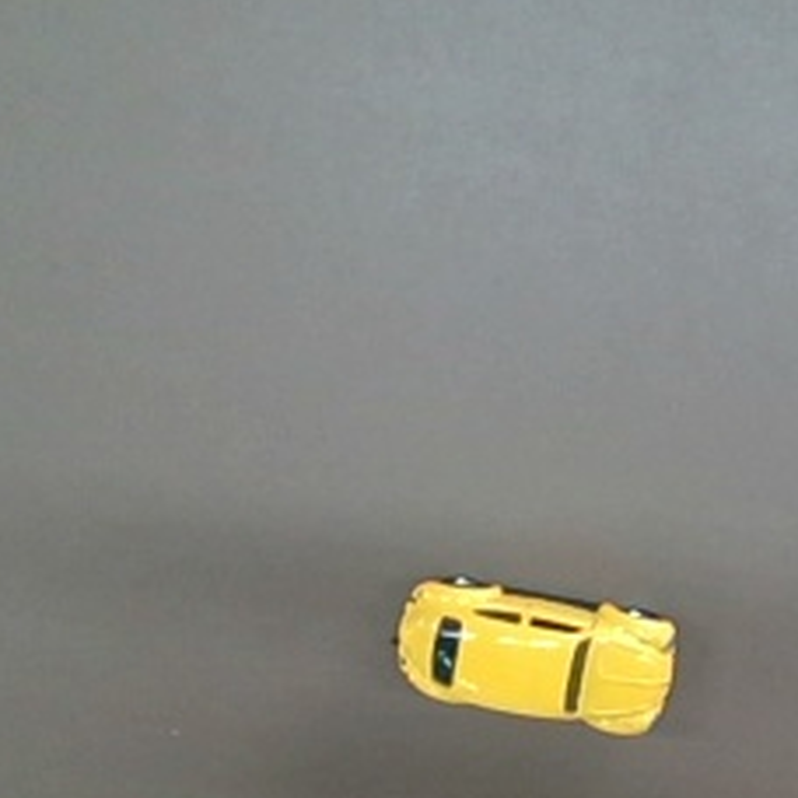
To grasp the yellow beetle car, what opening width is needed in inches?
About 1.8 inches.
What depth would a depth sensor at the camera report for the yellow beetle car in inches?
About 19.8 inches.
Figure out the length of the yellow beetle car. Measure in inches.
About 4.2 inches.
